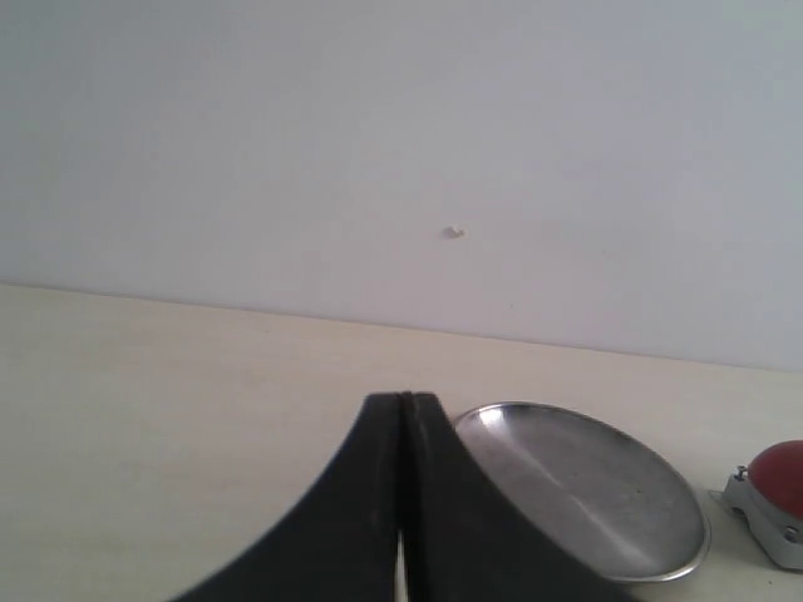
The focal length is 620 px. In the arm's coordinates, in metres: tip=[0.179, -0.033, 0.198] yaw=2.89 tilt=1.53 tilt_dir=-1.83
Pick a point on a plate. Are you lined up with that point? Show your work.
Plate: at (590, 482)
Where the gripper would land if lowered vertically: below the image
Offset right in the image ≈ 0.194 m
Offset up in the image ≈ 0.294 m
Image right, in the arm's axes = (cos(yaw), sin(yaw)) = (cos(2.89), sin(2.89)) = (-0.969, 0.249)
Image up, in the arm's axes = (-sin(yaw), cos(yaw)) = (-0.249, -0.969)
Move = offset right × image right + offset up × image up = 0.194 × (-0.969, 0.249) + 0.294 × (-0.249, -0.969) = (-0.261, -0.237) m
New position = tip + move = (0.179, -0.033) + (-0.261, -0.237) = (-0.082, -0.270) m
Distance to move = √((-0.261)² + (-0.237)²) = 0.353 m
Lined up (within 0.02 m)? 0.353 ≥ 0.02, so no
